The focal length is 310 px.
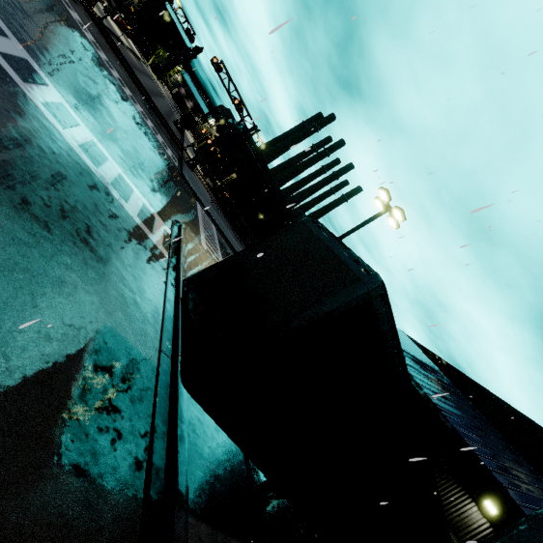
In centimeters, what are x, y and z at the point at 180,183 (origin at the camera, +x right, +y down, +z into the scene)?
(-714, -704, 2424)

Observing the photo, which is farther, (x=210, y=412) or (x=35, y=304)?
(x=35, y=304)

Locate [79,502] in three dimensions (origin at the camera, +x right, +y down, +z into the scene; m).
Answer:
(-2.34, 2.82, 3.96)

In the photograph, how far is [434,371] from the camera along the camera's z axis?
55.0 ft

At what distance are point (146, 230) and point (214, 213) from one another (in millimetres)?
20829

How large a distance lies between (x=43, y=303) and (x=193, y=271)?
802 cm

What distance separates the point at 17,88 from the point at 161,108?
1792 inches

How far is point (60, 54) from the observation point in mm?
13545

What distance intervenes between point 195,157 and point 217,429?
31175mm

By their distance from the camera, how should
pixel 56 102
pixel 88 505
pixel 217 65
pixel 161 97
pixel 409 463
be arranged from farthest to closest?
pixel 161 97
pixel 217 65
pixel 56 102
pixel 409 463
pixel 88 505

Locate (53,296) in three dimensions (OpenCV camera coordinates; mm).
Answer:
(-3722, 406, 5392)

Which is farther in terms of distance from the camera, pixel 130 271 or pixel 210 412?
pixel 130 271

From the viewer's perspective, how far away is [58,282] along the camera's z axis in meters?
5.68

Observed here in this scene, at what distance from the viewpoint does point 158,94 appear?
60.5 m

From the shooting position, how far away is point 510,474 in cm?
1056

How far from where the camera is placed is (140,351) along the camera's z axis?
6883 mm

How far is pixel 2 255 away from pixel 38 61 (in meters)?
10.0

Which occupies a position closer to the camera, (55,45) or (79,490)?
(79,490)

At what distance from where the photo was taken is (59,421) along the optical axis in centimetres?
427

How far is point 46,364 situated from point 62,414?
0.75m

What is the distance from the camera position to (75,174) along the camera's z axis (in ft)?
28.3

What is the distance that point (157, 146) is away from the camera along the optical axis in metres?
24.2

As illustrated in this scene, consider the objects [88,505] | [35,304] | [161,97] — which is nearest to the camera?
[88,505]
